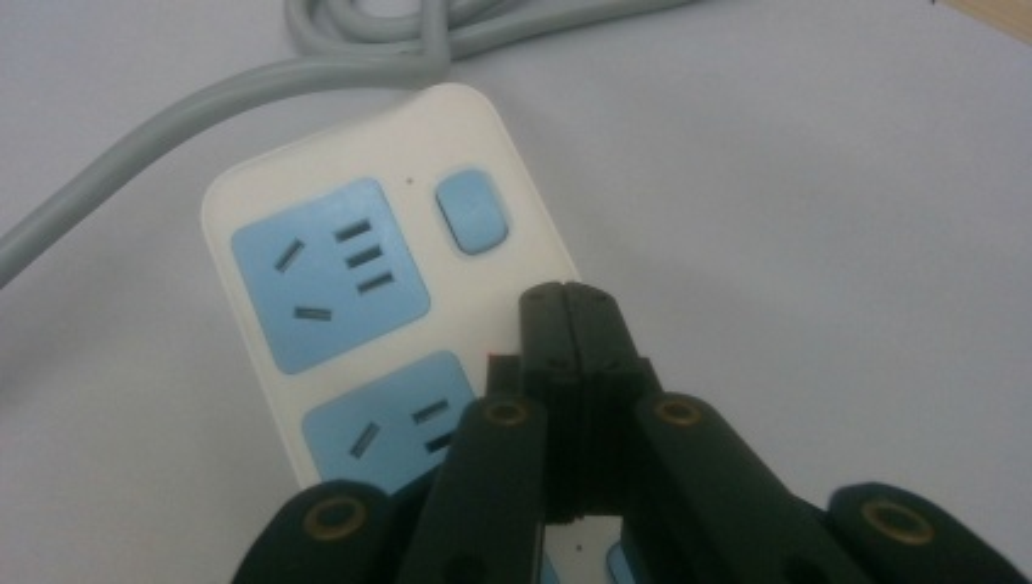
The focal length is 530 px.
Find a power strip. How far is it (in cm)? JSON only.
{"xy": [385, 239], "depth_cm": 11.4}
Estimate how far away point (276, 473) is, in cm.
13.2
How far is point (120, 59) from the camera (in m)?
0.151
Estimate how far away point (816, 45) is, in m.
0.160
